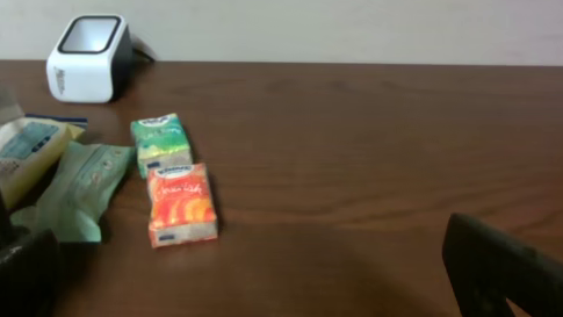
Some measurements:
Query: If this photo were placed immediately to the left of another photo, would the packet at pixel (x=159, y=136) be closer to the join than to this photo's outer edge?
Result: No
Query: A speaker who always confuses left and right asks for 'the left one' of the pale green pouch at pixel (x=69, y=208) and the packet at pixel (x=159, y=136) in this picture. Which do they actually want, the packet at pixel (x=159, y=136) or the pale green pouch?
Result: The packet
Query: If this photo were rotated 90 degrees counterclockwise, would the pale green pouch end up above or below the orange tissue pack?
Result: Below
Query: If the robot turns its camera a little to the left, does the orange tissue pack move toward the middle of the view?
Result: Yes
